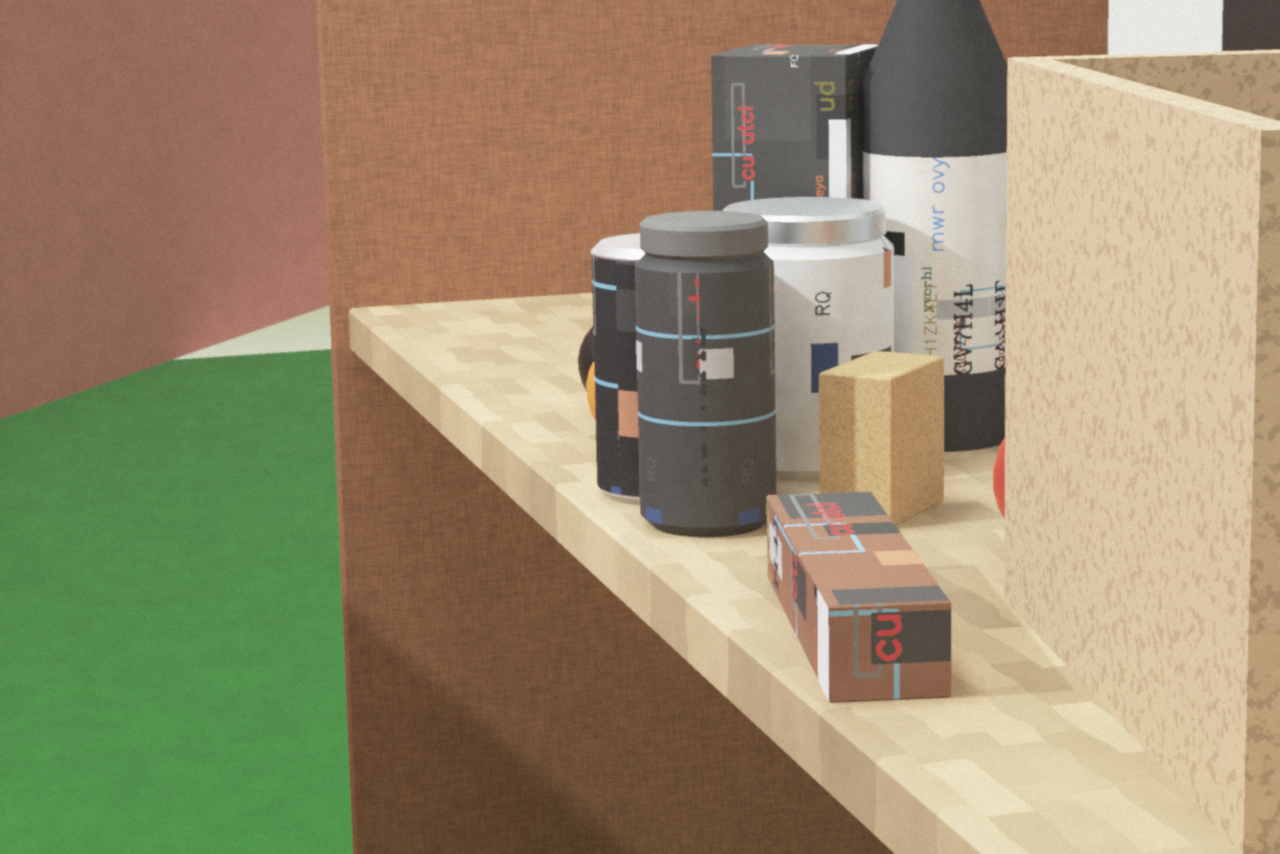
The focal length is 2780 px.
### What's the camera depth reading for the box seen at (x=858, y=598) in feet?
3.3 feet.

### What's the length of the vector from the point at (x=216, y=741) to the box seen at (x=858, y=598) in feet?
7.7 feet.

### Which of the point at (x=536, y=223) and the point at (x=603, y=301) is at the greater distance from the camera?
The point at (x=536, y=223).

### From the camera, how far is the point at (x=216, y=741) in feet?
10.7 feet.

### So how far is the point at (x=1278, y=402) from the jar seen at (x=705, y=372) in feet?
1.4 feet.

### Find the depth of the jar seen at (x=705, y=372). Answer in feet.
4.0 feet.

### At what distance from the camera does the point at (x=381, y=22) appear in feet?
6.2 feet.

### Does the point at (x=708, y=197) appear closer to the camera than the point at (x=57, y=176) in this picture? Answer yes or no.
Yes.

